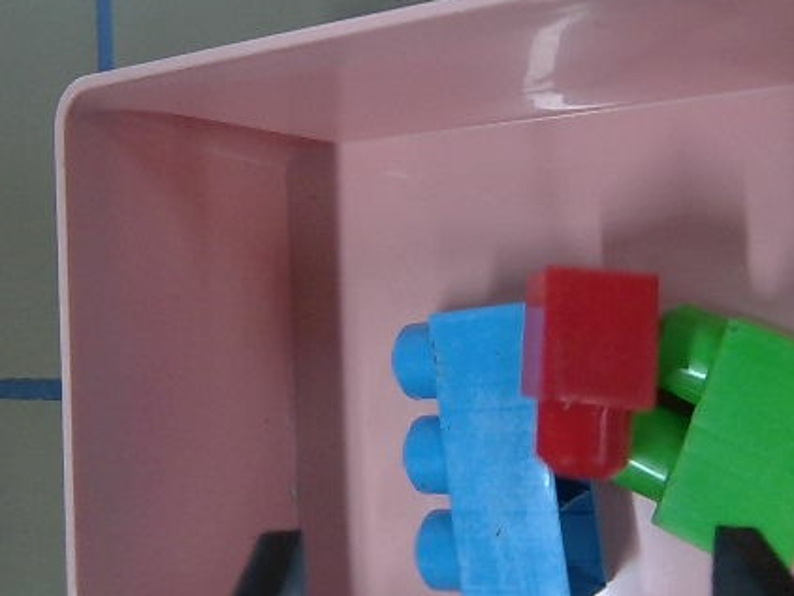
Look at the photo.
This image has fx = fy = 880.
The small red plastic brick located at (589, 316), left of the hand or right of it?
right
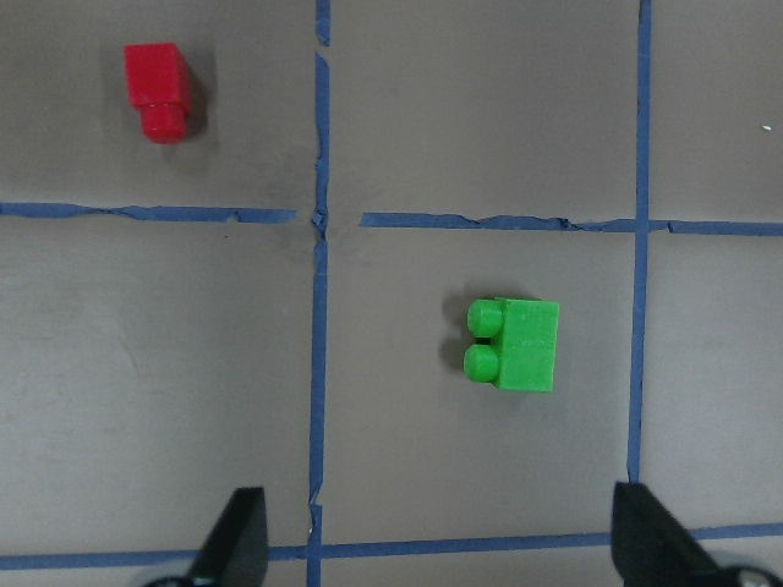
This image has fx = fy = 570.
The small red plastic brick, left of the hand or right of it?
left
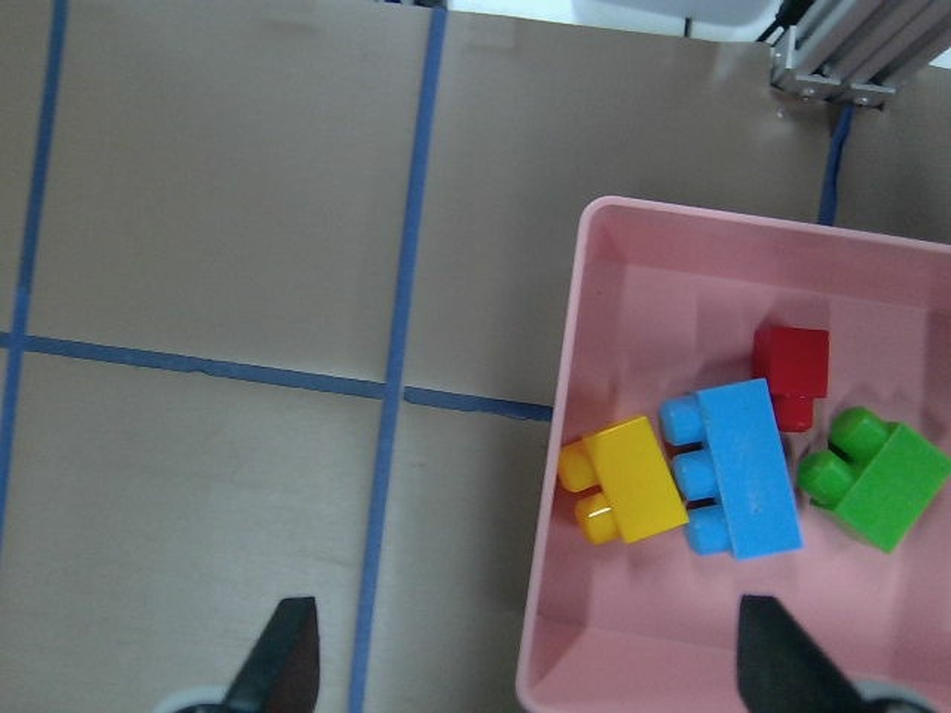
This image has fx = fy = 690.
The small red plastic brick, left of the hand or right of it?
right
